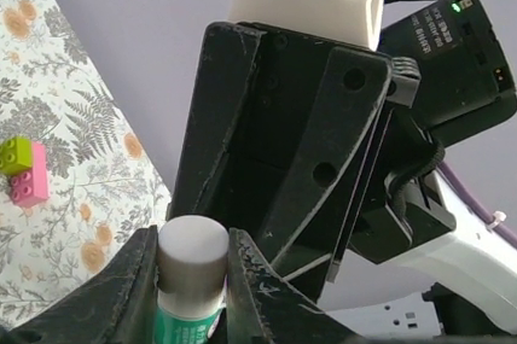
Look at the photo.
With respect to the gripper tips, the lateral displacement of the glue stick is 0.1 centimetres to the right.
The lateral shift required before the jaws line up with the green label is 0.3 centimetres to the left.
